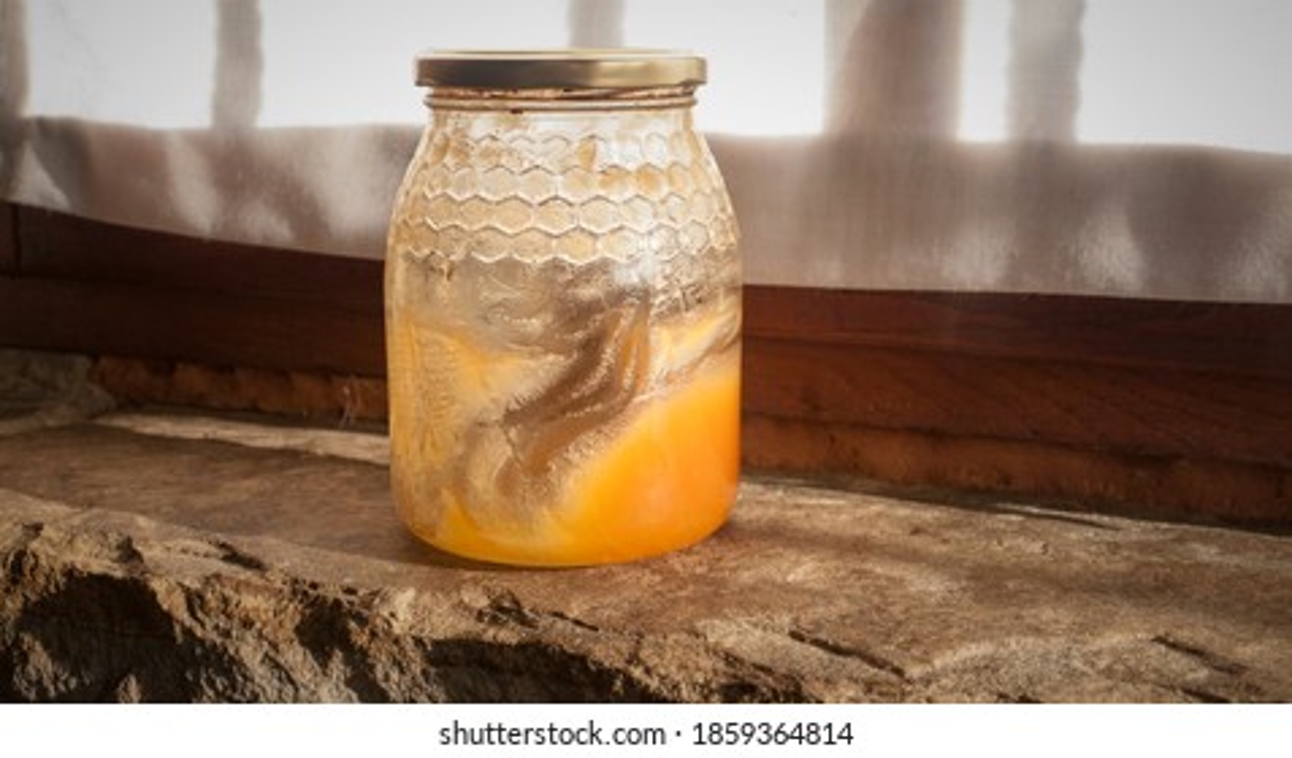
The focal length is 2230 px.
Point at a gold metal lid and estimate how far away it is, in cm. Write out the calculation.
Pixel: (559, 69)
Edge pixels: (418, 69), (705, 69)
Size in pixels = 705 - 418 = 287 px
Physical size ≈ 8.0 cm
Depth = focal length × physical size / size in pixels = 2230 × 8.0 / 287 = 62.2 cm
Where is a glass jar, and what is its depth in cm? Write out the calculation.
Pixel: (564, 312)
Edge pixels: (559, 52), (564, 561)
Size in pixels = √((564 - 559)² + (561 - 52)²) = 509 px
Physical size ≈ 14.7 cm
Depth = focal length × physical size / size in pixels = 2230 × 14.7 / 509 = 64.4 cm
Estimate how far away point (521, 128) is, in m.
0.638
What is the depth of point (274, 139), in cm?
76.6
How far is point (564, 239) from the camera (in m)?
0.632
